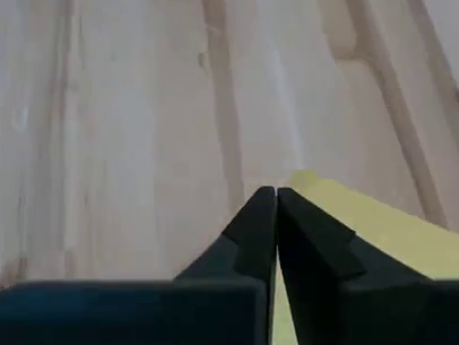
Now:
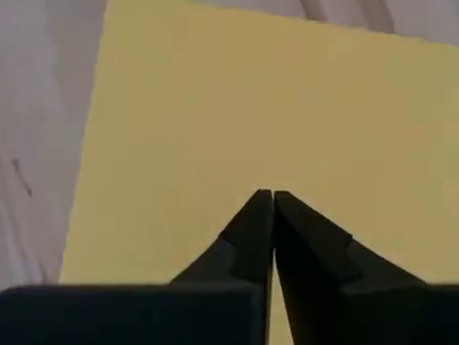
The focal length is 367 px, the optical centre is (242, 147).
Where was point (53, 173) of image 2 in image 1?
hidden
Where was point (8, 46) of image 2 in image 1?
[115, 161]
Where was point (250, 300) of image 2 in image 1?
on the gripper
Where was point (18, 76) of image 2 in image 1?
[117, 191]
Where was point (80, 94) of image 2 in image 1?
[175, 221]
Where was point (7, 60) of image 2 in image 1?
[110, 174]
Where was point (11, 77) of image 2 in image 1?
[111, 191]
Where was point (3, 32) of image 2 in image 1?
[114, 146]
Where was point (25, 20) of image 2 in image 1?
[137, 138]
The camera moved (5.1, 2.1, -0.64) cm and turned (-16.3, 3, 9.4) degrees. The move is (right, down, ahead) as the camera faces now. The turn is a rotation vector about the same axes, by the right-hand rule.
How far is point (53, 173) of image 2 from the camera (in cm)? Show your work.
Match in image 1: hidden, so can't triangulate
Depth by eye ≈ 21.7 cm
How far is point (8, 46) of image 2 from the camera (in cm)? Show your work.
Match in image 1: (115, 161)
Lens distortion: small
Without the rotation = (115, 161) rotated by (16.3, -3, -9.4) degrees = (85, 78)
Parallax in x = 85 - 8 = 77 px
Pixels from centre = 85 - 242 = -157 px
Depth = (focal length × move right - pixels from centre × move ahead) / parallax = (367 × 5.1 - (-157) × (-0.64)) / 77 = (1871.7 - 100.48) / 77 = 1771.22 / 77 = 23.0 cm
